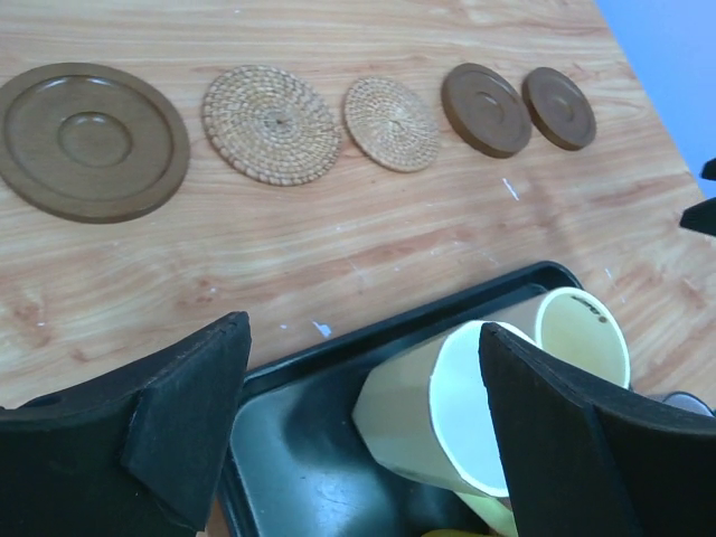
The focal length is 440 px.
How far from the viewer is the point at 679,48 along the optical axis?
25.43 inches

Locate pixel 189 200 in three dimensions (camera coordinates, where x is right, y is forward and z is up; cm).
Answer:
(-11.7, 29.1, 4.8)

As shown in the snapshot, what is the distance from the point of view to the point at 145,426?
8.0 centimetres

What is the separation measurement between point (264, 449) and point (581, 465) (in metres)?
0.220

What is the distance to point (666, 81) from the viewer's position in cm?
66.7

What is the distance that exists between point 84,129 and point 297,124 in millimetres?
145

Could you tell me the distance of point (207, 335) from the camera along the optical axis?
0.388 feet

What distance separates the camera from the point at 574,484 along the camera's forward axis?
0.080m

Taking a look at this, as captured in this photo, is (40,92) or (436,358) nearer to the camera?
(436,358)

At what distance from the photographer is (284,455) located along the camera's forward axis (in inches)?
10.39

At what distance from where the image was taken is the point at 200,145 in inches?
12.11

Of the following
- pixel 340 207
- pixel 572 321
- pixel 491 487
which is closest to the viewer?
pixel 491 487

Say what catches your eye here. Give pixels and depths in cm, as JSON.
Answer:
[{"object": "dark coaster", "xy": [93, 140], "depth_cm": 27.1}]

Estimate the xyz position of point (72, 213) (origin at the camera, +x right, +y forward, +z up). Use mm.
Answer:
(-170, 250, 34)

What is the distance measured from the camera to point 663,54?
2.174ft

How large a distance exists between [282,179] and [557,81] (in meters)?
0.395

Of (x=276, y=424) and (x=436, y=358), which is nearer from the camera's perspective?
(x=436, y=358)

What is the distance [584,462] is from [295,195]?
283mm
